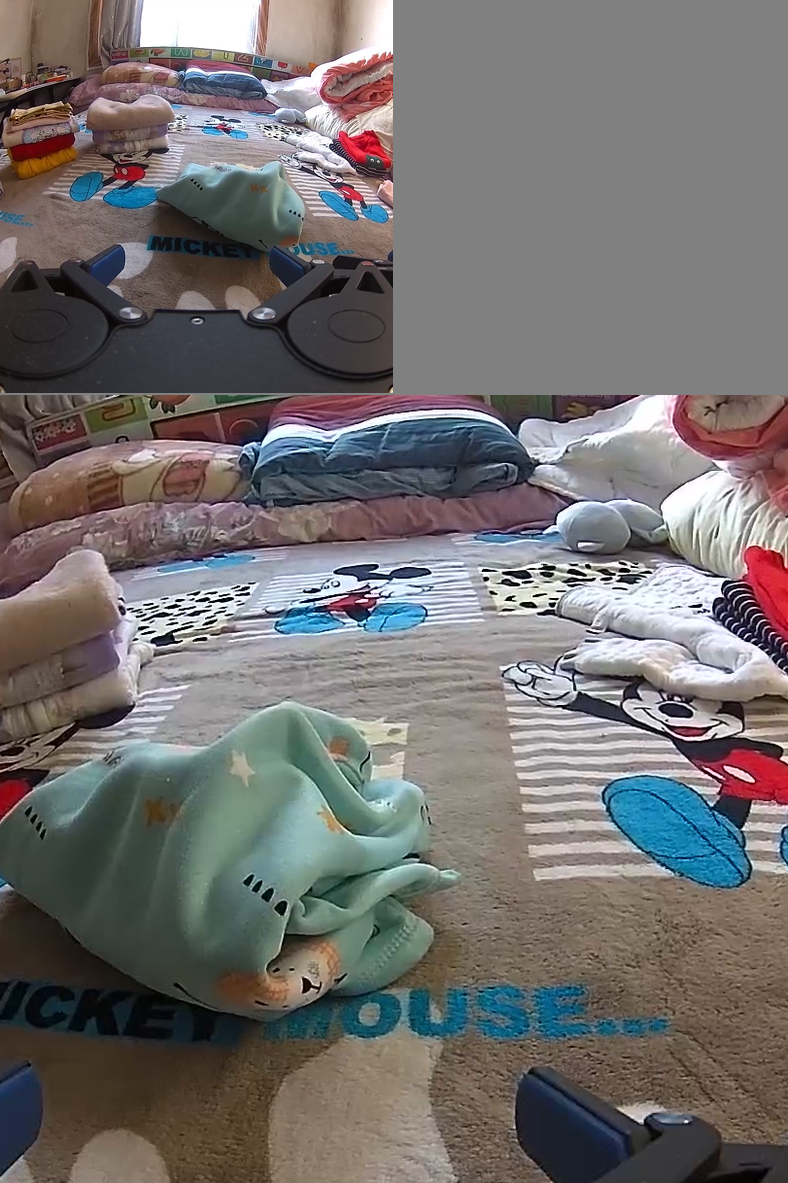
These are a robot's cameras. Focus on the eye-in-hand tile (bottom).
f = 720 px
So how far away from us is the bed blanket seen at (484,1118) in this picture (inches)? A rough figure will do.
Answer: Roughly 10 in
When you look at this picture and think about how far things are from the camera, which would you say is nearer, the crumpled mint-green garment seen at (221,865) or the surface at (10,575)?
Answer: The crumpled mint-green garment seen at (221,865)
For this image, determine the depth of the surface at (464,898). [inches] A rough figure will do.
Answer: Roughly 15 in
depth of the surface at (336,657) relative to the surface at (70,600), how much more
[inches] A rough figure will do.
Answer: Roughly 5 in
